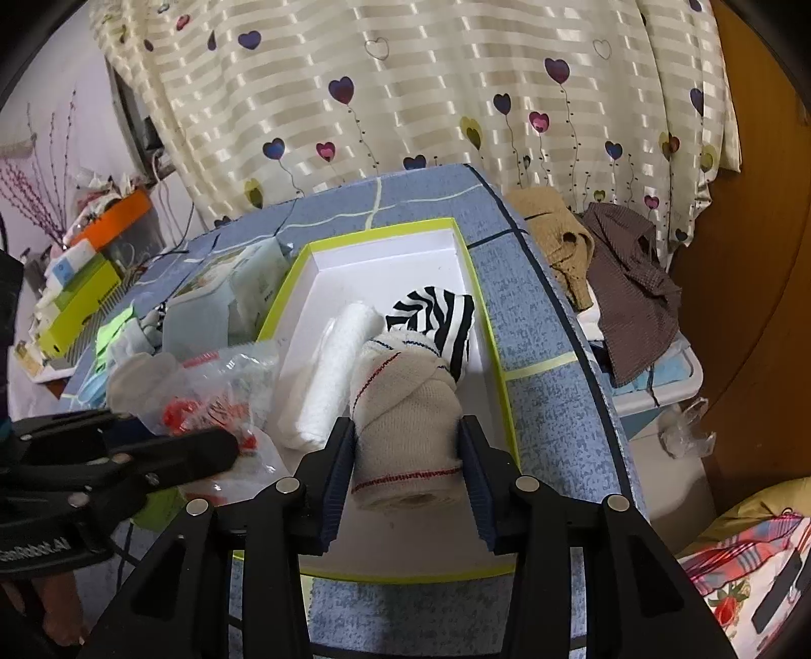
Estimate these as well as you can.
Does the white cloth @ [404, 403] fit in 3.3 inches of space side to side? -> Yes
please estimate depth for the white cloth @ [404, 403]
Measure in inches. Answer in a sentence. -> The camera is 4.5 inches from the white cloth @ [404, 403].
